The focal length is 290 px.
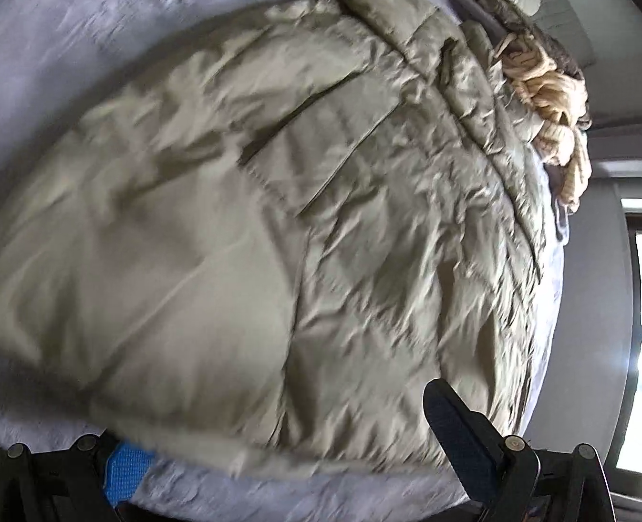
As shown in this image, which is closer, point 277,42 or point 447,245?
point 277,42

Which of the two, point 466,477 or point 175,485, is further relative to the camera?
point 175,485

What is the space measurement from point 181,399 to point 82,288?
0.155 feet

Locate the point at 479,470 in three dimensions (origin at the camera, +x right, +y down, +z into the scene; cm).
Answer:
(4.6, 5.6, 5.8)

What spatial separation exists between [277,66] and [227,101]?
0.038 metres

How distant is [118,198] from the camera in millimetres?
79

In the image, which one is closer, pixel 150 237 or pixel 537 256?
pixel 150 237

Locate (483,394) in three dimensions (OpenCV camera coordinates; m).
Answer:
(0.115, 0.088, 0.166)

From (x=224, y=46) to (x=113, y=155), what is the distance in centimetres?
7.8

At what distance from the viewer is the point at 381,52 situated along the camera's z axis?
0.665 ft

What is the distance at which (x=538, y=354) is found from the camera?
1.634ft

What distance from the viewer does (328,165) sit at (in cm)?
14.3

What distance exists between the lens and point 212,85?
111mm

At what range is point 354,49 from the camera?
18.2 centimetres

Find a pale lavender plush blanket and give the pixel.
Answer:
(12,89)

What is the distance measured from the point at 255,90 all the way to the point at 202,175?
59 mm

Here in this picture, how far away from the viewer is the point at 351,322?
0.425 feet

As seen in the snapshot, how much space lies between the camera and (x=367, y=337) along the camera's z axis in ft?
0.431
